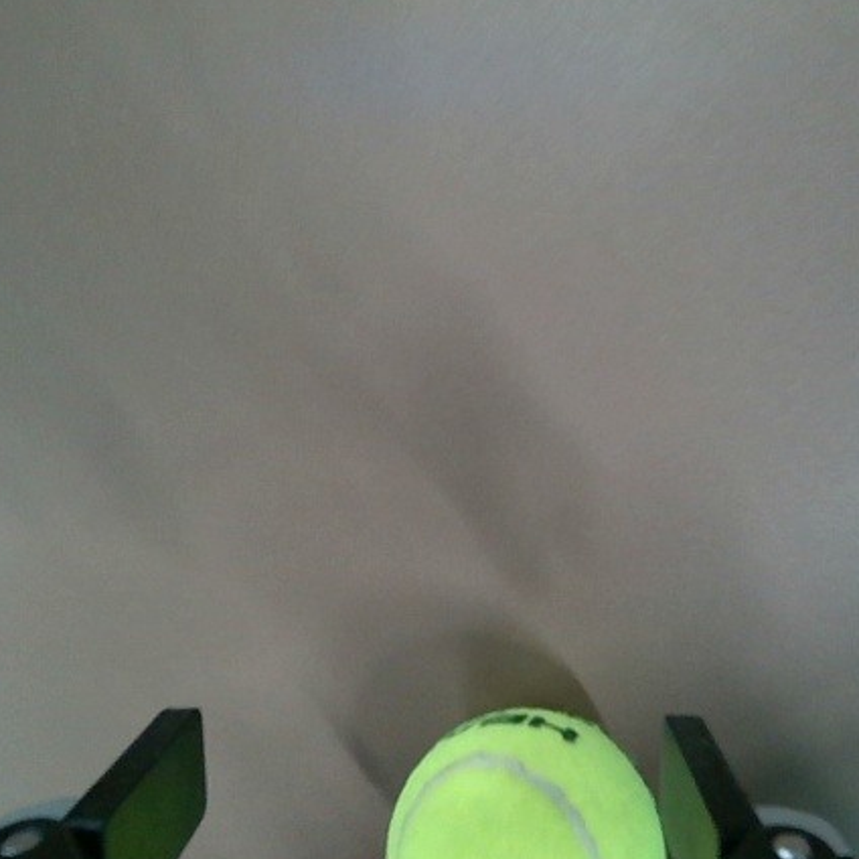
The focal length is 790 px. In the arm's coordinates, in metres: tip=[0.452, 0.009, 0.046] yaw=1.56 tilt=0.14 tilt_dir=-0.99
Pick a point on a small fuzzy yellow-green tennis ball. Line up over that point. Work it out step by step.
Small fuzzy yellow-green tennis ball: pixel (523, 819)
Where the gripper would land: (470, 633)
Error right in the picture ≈ 0.017 m
Error up in the picture ≈ -0.021 m
Picture right, in the arm's axes = (cos(yaw), sin(yaw)) = (cos(1.56), sin(1.56)) = (0.011, 1.000)
Picture up, in the arm's axes = (-sin(yaw), cos(yaw)) = (-1.000, 0.011)
Move = error right * picture right + error up * picture up = 0.017 * (0.011, 1.000) + (-0.021) * (-1.000, 0.011) = (0.021, 0.017) m
Goal = tip + move = (0.452, 0.009) + (0.021, 0.017) = (0.473, 0.026) m
Distance to move = sqrt(0.021^2 + 0.017^2) = 0.027 m
Lined up before the move (within 0.02 m)? 0.027 >= 0.02, so no
